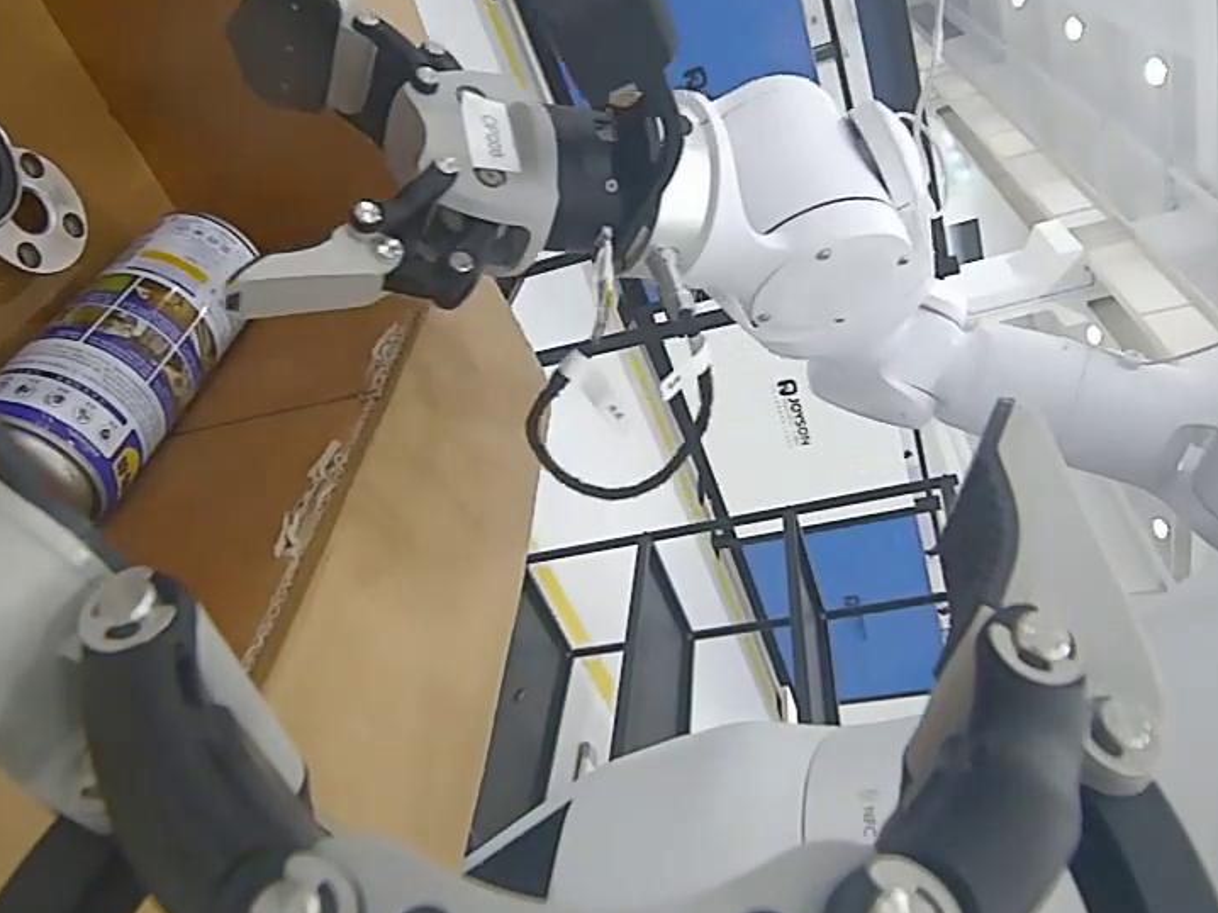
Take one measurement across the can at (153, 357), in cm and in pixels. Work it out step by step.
True size ≈ 6.4 cm
Endpoints: (78, 292), (196, 395)
Size in the image = √((196 - 78)² + (395 - 292)²) = 157 px
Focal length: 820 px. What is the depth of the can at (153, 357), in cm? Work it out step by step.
Depth = focal length · true size / size in the image = 820 · 6.4 / 157 = 33.4 cm
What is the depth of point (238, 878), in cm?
6.1
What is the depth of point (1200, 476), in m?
0.496
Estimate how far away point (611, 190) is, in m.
0.307
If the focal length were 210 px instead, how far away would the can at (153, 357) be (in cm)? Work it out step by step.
Depth = focal length · true size / size in the image = 210 · 6.4 / 157 = 8.6 cm
